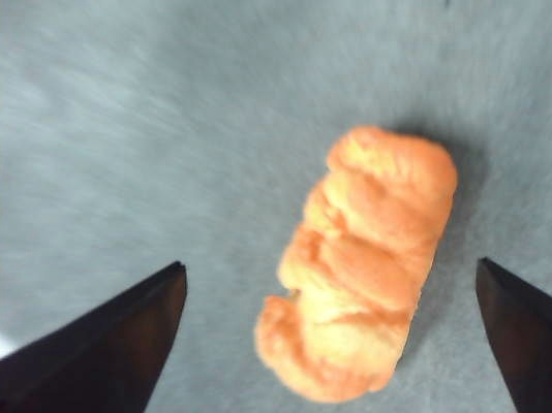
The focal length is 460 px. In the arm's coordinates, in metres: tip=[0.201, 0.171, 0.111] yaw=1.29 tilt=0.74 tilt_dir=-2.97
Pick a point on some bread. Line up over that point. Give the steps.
Bread: at (358, 257)
Going straight down, the gripper lands at: (386, 282)
Error right in the image ≈ -0.011 m
Error up in the image ≈ 0.009 m
Image right, in the arm's axes = (cos(yaw), sin(yaw)) = (cos(1.29), sin(1.29)) = (0.277, 0.961)
Image up, in the arm's axes = (-sin(yaw), cos(yaw)) = (-0.961, 0.277)
Move = error right * image right + error up * image up = -0.011 * (0.277, 0.961) + 0.009 * (-0.961, 0.277) = (-0.012, -0.008) m
Goal = tip + move = (0.201, 0.171) + (-0.012, -0.008) = (0.189, 0.163) m
Length of the move = sqrt((-0.012)^2 + (-0.008)^2) = 0.014 m
Lined up to begin with (within 0.02 m)? 0.014 < 0.02, so yes
